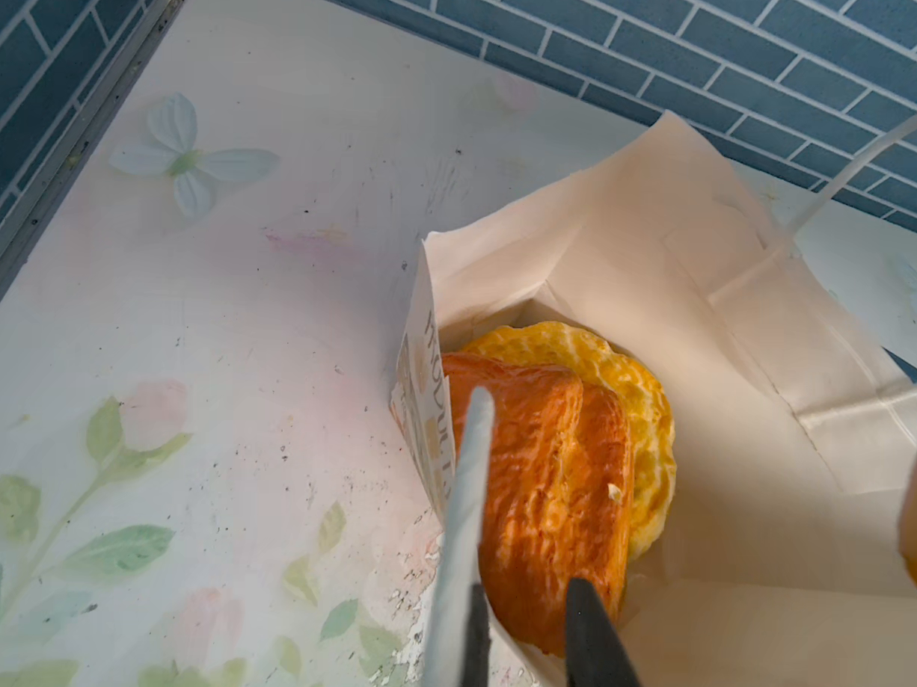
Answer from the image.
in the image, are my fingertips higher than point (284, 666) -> yes
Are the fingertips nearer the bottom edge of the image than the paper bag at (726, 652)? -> no
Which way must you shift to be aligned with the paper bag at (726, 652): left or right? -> right
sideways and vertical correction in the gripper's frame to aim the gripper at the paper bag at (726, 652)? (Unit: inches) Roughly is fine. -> right by 4, down by 6
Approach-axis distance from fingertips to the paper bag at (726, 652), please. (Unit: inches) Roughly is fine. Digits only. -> 3
